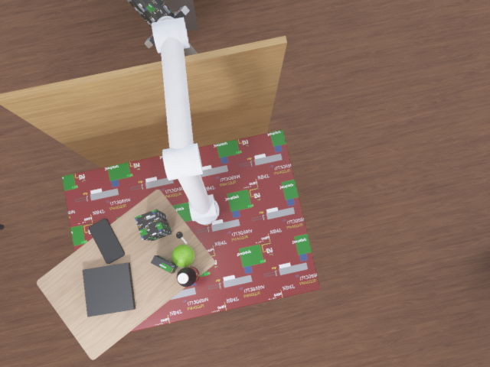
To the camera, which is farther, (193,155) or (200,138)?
(200,138)

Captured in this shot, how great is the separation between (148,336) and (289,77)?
5.081 feet

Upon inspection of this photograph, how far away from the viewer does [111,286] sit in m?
1.62

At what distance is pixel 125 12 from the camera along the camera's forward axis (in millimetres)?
2730

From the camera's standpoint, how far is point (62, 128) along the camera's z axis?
5.449 ft

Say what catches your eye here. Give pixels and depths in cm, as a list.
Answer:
- bottle (187, 276): 144.3 cm

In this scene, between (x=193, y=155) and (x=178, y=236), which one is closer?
(x=193, y=155)

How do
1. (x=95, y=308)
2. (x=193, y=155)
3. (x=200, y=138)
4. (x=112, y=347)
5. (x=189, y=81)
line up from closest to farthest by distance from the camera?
1. (x=193, y=155)
2. (x=189, y=81)
3. (x=95, y=308)
4. (x=200, y=138)
5. (x=112, y=347)

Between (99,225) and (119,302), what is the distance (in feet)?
0.88

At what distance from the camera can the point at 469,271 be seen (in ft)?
8.34

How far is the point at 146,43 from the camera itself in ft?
4.50

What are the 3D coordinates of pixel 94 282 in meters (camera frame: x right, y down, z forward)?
(-0.497, 0.328, 1.626)

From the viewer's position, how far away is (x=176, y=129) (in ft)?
3.68

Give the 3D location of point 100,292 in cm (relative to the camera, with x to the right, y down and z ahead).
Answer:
(-47.5, 35.9, 162.1)

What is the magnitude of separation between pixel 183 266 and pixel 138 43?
5.103 ft

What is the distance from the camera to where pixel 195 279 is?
1.52 meters

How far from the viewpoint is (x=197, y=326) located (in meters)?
2.49

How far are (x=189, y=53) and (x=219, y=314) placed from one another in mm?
1468
